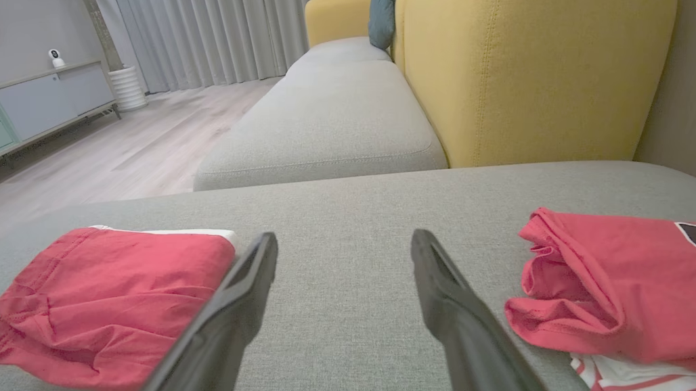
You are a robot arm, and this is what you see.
Prompt: How far does the point at (160,179) lie from the point of view of this shot (meters)? Just the number.
Response: 1.60

Prompt: Let me know whether the point at (110,17) is farther from the camera than 7.3 m.
Response: No

Prompt: How far into the scene is the point at (388,21), counting from the camera (meters)? Just the number.
Response: 1.71

Prompt: Estimate the real-world distance between the point at (391,314) and the point at (249,366). (Unit: meters) Just the number.
Response: 0.12

Prompt: Report the depth value at the point at (284,117). (Unit: meters) Just the number.
Response: 0.86

